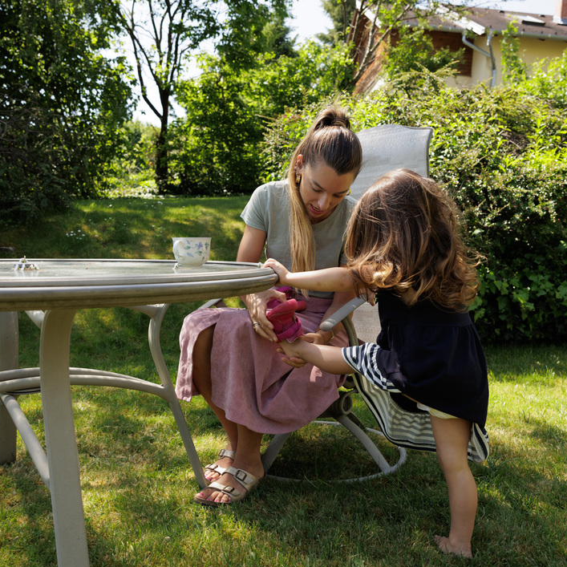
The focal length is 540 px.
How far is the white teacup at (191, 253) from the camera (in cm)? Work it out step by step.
Edge pixels: (172, 251), (209, 251)
Real span ≈ 11.0 cm
Span in pixels = 209 - 172 = 37 px
Depth = focal length * real span / span in pixels = 540 * 11.0 / 37 = 160.5 cm
